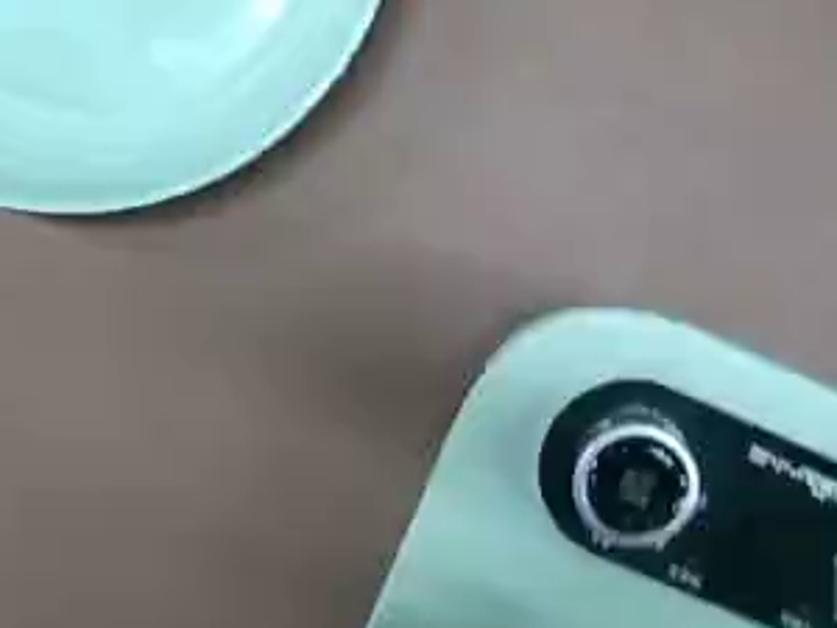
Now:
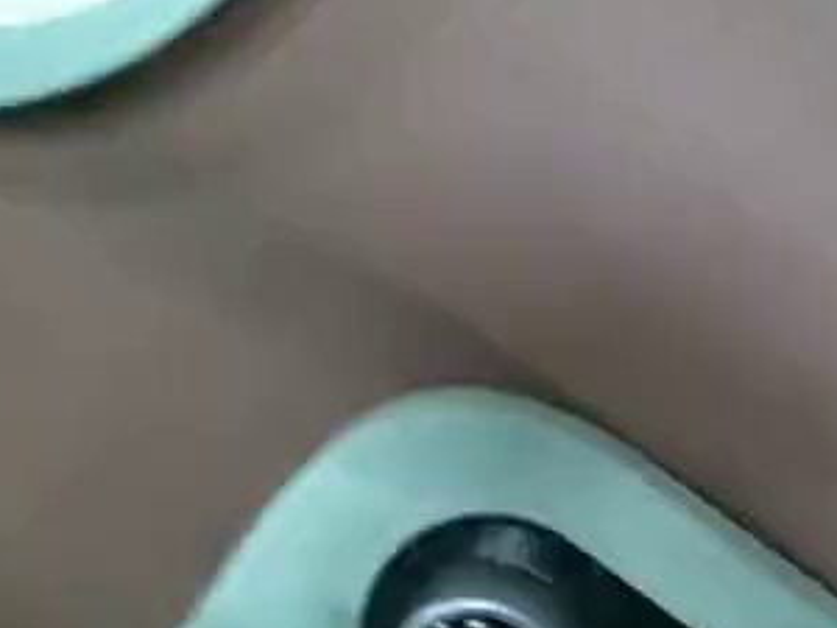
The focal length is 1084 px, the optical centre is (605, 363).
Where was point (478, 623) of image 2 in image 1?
[629, 440]
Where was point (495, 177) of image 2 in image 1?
[551, 164]
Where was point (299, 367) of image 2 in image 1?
[434, 331]
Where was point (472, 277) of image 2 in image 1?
[548, 239]
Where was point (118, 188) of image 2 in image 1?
[277, 228]
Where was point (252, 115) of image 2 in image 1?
[367, 155]
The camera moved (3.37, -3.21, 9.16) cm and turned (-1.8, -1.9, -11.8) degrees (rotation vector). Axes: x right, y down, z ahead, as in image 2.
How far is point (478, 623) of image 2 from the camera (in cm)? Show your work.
Same point in image 1: (629, 440)
Lens distortion: small
With the camera's turn undone = (629, 440) rotated by (1.8, 1.9, 11.8) degrees = (652, 413)
Shift in y = 413 - 623 = -210 px
Pixels from centre = 413 - 363 = 50 px
Depth = (focal length * move down - pixels from centre * move ahead) / shift = (1084 * (-3.21) - 50 * 9.16) / (-210) = (-3479.64 - 458) / (-210) = -3937.64 / (-210) = 18.8 cm
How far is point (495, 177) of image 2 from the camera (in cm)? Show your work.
Same point in image 1: (551, 164)
Lens distortion: small
With the camera's turn undone = (551, 164) rotated by (1.8, 1.9, 11.8) degrees = (632, 126)
Shift in x = 632 - 495 = 137 px
Pixels from centre = 632 - 605 = 27 px
Depth = (focal length * move right - pixels from centre * move ahead) / shift = (1084 * 3.37 - 27 * 9.16) / 137 = (3653.08 - 247.32) / 137 = 3405.76 / 137 = 24.9 cm
